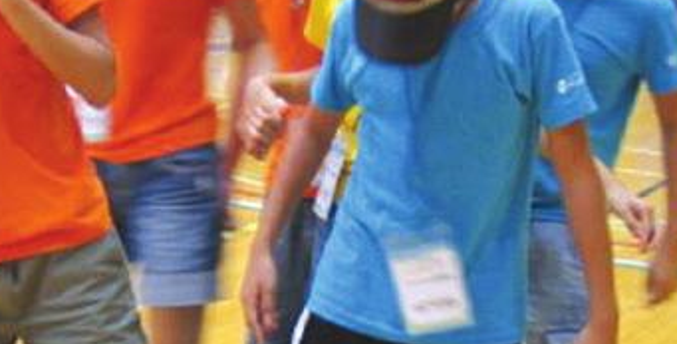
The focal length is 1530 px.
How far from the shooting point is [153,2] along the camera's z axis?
10.2ft

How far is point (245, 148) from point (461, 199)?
906 millimetres

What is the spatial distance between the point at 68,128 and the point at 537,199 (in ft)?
3.23

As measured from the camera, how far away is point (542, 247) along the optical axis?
118 inches

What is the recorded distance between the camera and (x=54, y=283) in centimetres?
248

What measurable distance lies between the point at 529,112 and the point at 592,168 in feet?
0.45

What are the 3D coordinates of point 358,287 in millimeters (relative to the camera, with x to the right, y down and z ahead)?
(31, 183, 2432)

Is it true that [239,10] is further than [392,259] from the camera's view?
Yes

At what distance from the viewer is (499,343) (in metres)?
2.41

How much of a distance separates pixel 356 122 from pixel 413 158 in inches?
25.4

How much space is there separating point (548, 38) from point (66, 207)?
2.70 ft

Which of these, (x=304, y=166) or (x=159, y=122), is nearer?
(x=304, y=166)

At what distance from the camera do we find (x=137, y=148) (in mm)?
3109

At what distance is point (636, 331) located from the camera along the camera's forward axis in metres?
5.63

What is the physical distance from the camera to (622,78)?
2.97 metres

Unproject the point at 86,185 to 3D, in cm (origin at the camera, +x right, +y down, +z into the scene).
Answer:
(-42, 2, 255)

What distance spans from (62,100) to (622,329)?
11.6 ft

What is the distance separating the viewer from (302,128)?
2608 mm

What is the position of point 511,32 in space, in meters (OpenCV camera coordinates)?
(0.27, -0.21, 2.36)

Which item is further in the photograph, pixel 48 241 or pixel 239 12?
pixel 239 12

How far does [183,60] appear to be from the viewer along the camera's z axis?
316 cm
